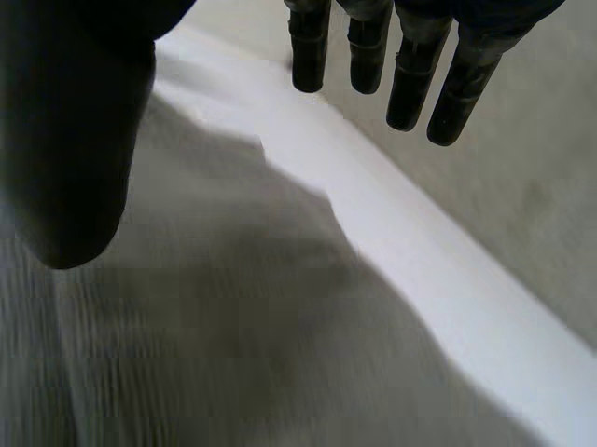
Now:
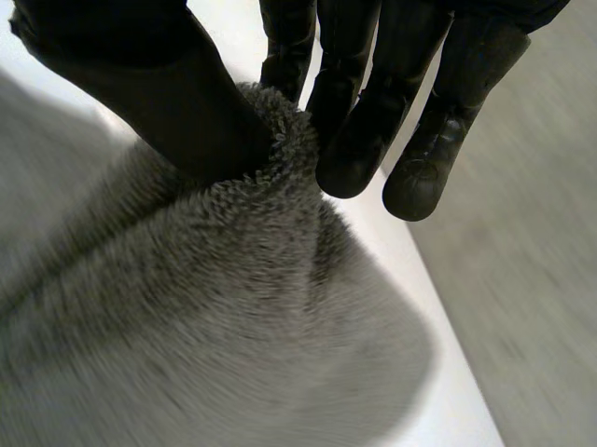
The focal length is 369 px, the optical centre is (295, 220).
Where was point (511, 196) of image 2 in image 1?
[548, 143]
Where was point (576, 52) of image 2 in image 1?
out of view
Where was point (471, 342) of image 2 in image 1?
[570, 317]
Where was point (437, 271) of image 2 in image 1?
[497, 251]
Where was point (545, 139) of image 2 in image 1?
[560, 71]
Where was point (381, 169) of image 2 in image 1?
[392, 166]
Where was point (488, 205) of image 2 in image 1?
[525, 161]
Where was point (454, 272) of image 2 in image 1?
[516, 245]
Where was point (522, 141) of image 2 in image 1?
[535, 82]
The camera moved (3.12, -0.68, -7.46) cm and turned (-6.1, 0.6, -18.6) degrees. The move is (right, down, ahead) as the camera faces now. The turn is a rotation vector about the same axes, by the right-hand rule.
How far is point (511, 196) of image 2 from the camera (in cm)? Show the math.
In image 1: (548, 143)
Lens distortion: small
Without the rotation = (548, 143) rotated by (6.1, -0.6, 18.6) degrees = (564, 188)
Disparity in x = 564 − 511 = 53 px
Pixels from centre = 564 − 295 = 269 px
Depth = (focal length × move right − pixels from centre × move ahead) / disparity = (369 × 3.12 − 269 × (-7.46)) / 53 = (1151.28 − (-2006.74)) / 53 = 3158.02 / 53 = 59.6 cm
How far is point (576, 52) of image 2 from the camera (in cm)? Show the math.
In image 1: out of view, so can't triangulate
Depth ≈ 56.3 cm
